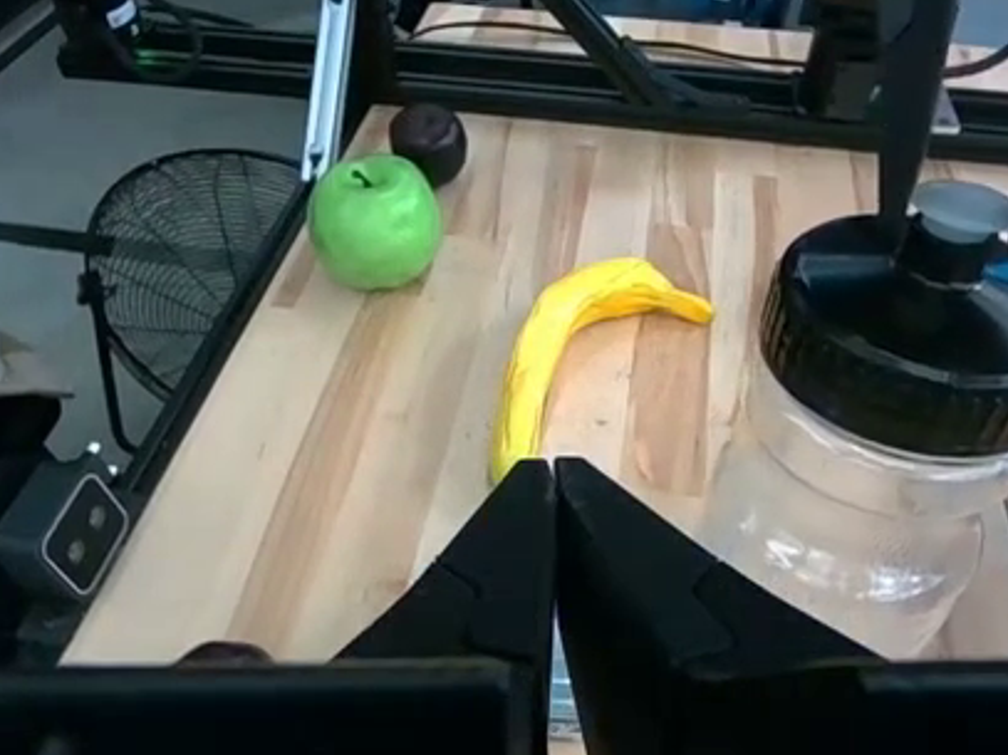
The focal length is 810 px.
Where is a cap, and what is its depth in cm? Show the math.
Position in the image: (925, 332)
Edges: (846, 218), (1004, 451)
Apparent span = √((1004 − 846)² + (451 − 218)²) = 282 px
True span ≈ 6.1 cm
Distance = focal length × true span ÷ apparent span = 810 × 6.1 ÷ 282 = 17.5 cm
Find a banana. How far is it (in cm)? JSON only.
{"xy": [610, 288], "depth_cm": 46.3}
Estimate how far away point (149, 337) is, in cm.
129.7
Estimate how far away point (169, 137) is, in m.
2.16
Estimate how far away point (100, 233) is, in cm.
118.9
